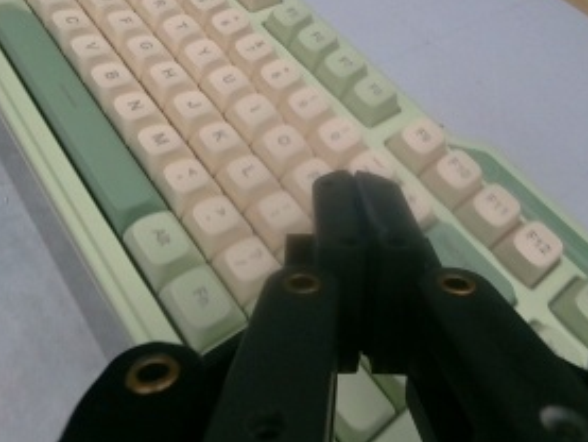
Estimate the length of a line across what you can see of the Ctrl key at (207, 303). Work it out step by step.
True size ≈ 1.7 cm
Edge pixels: (177, 324), (226, 291)
Size in pixels = √((226 - 177)² + (324 - 291)²) = 59 px
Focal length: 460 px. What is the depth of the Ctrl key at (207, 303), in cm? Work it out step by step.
Depth = focal length × true size / size in pixels = 460 × 1.7 / 59 = 13.3 cm
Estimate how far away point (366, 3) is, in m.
0.299
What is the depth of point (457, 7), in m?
0.318
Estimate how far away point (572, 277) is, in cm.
16.3
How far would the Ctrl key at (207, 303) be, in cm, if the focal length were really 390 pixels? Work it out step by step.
Depth = focal length × true size / size in pixels = 390 × 1.7 / 59 = 11.2 cm
